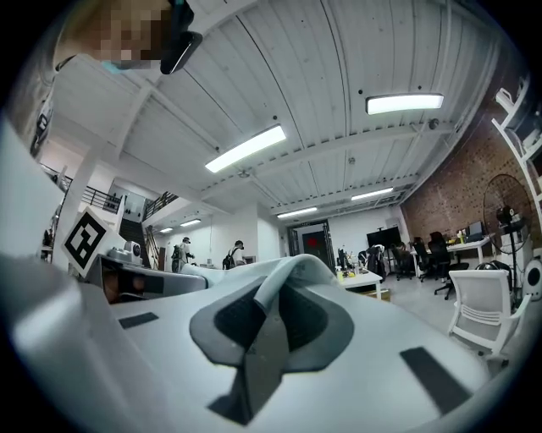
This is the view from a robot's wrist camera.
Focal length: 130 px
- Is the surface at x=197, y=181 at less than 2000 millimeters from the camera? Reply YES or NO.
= NO
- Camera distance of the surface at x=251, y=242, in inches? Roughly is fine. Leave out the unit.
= 141
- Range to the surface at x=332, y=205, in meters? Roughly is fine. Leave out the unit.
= 4.39
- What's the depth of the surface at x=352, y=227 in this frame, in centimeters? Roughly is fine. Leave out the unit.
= 453
